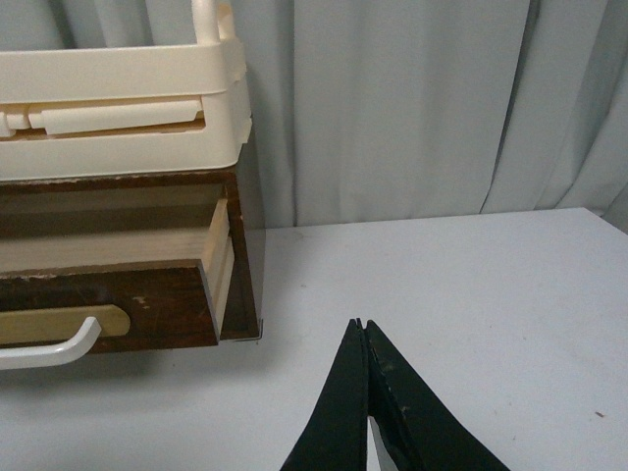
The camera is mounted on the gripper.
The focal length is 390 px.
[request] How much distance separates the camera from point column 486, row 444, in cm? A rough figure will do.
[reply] 36
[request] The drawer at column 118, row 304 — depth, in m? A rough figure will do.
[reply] 0.27
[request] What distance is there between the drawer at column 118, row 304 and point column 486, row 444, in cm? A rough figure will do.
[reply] 34
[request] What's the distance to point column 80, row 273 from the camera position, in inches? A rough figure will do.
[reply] 10
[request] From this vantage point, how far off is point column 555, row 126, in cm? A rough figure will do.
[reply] 63
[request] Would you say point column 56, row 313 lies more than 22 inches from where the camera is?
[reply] No.
